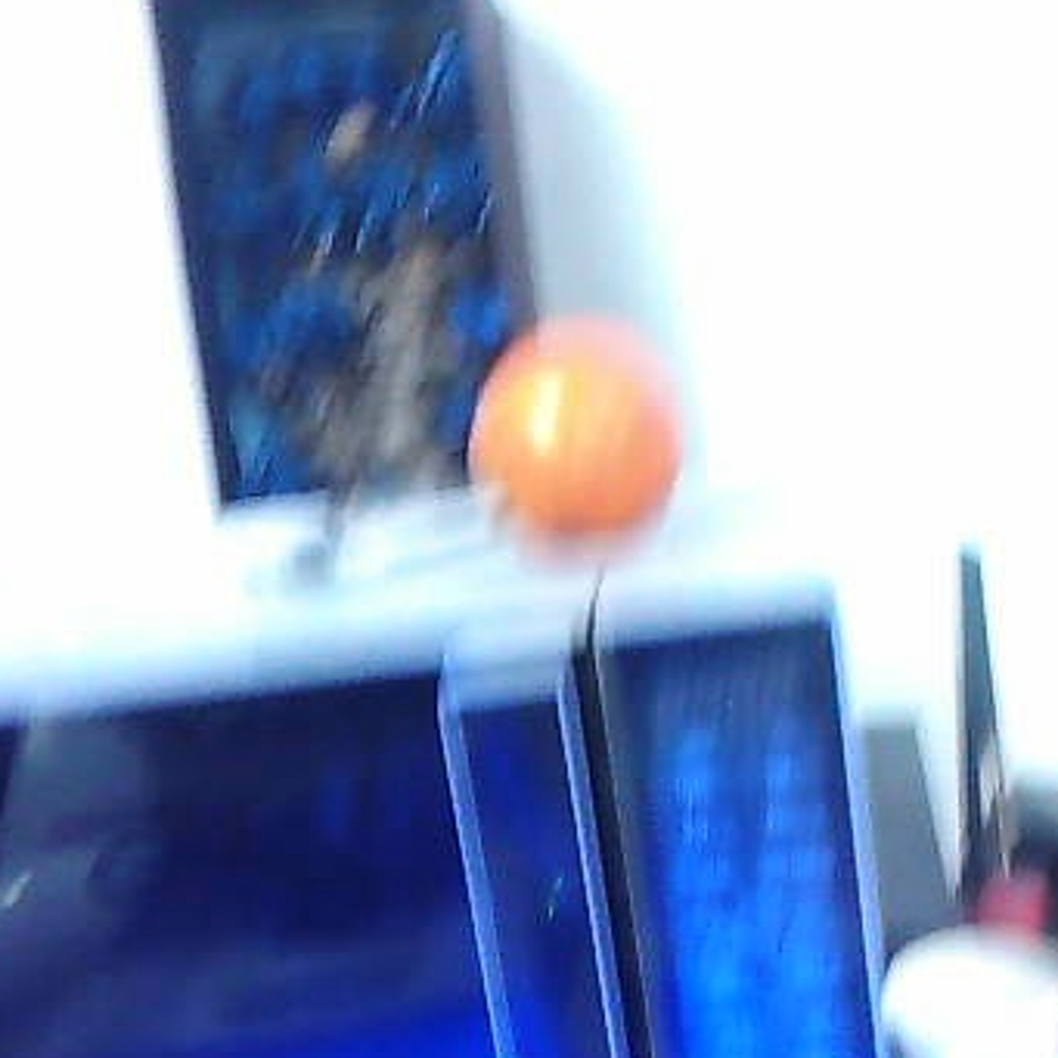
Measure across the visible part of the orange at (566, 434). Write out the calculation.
True span ≈ 7.4 cm
Edges: (473, 434), (681, 434)
Span in pixels = 681 - 473 = 208 px
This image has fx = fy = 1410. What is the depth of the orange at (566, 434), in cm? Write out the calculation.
Distance = focal length · true span / span in pixels = 1410 · 7.4 / 208 = 50.2 cm
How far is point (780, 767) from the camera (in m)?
0.445
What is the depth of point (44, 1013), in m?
0.468
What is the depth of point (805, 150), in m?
0.815
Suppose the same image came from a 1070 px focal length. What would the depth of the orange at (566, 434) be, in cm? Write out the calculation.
Distance = focal length · true span / span in pixels = 1070 · 7.4 / 208 = 38.1 cm
